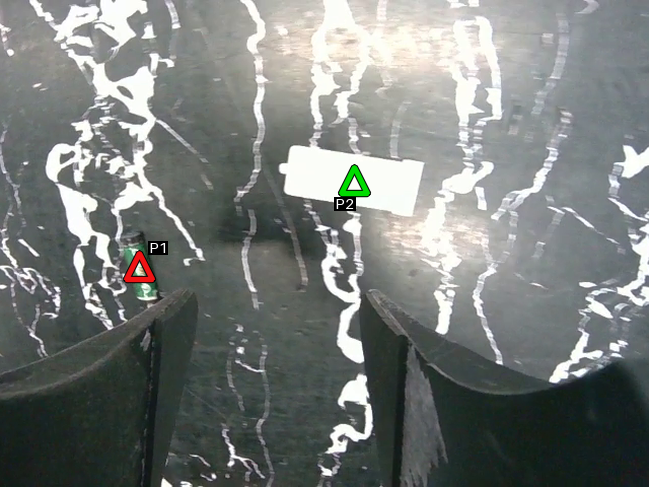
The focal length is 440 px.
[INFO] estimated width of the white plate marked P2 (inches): 1.0
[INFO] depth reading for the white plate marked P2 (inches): 8.4
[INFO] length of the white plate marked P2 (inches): 2.7
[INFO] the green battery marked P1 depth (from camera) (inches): 9.1
